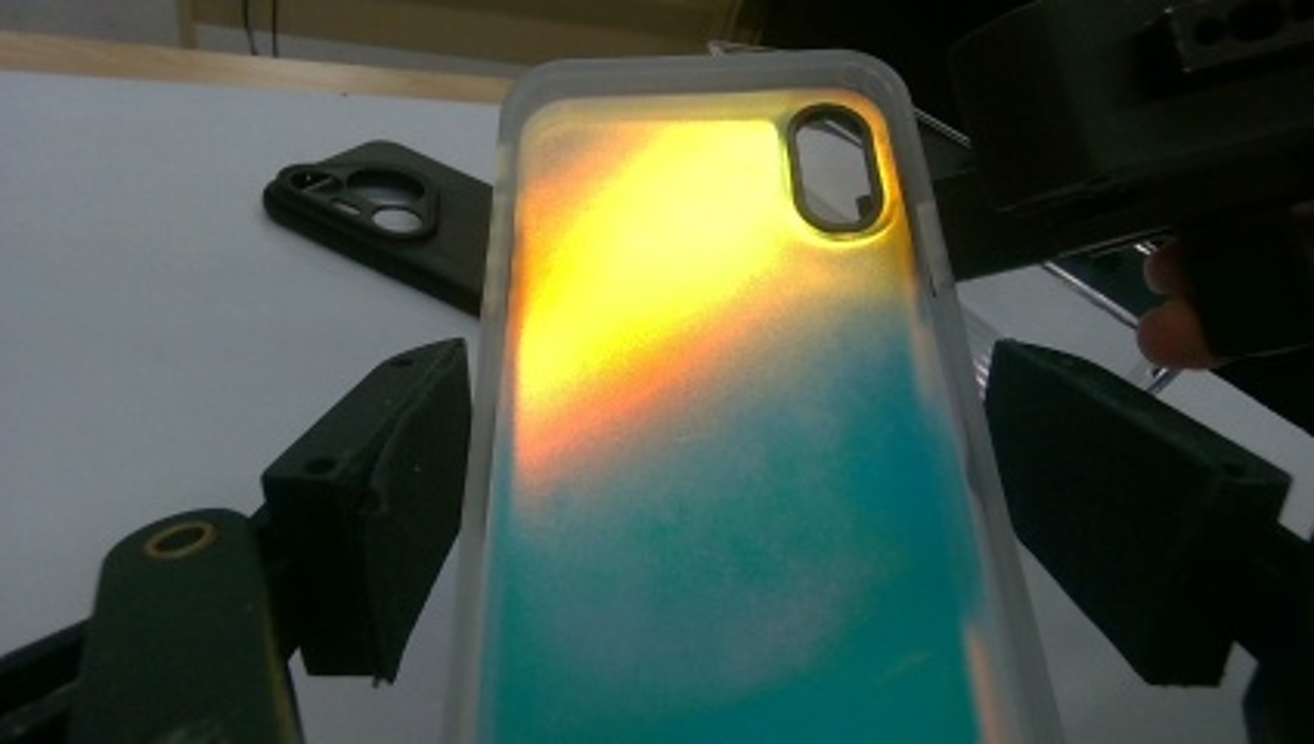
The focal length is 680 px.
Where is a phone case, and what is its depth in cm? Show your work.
Location: (736, 540)
Edges: (477, 395), (973, 398)
Span in the image = sqrt((973 - 477)^2 + (398 - 395)^2) = 496 px
Actual span ≈ 6.6 cm
Depth = focal length * actual span / span in the image = 680 * 6.6 / 496 = 9.0 cm
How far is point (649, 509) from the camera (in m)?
0.086
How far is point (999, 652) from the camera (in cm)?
7.7
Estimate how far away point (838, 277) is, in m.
0.095
